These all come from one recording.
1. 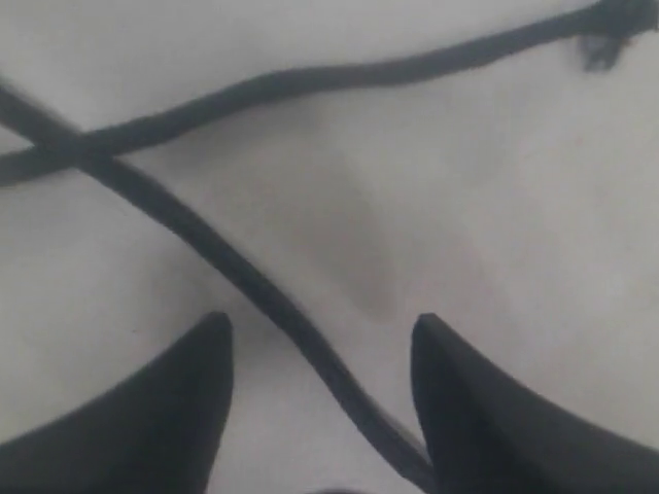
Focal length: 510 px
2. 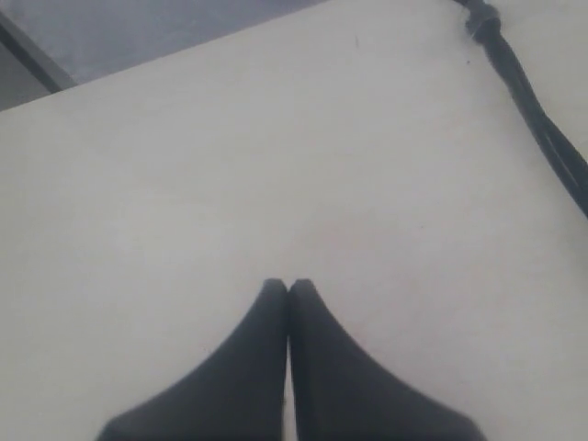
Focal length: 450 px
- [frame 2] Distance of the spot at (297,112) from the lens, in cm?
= 46.4
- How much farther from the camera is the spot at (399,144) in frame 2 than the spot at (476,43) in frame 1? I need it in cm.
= 26.9
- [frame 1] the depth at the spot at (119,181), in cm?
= 13.1
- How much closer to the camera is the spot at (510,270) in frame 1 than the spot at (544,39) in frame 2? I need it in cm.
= 28.3
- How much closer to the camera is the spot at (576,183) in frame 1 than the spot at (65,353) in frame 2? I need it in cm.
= 22.6
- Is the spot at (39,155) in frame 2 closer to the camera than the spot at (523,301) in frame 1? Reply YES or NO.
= NO
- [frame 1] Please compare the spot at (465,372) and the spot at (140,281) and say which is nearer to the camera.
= spot at (465,372)
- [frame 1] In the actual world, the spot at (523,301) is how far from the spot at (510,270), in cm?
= 1.1
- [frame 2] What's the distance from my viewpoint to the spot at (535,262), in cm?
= 33.4
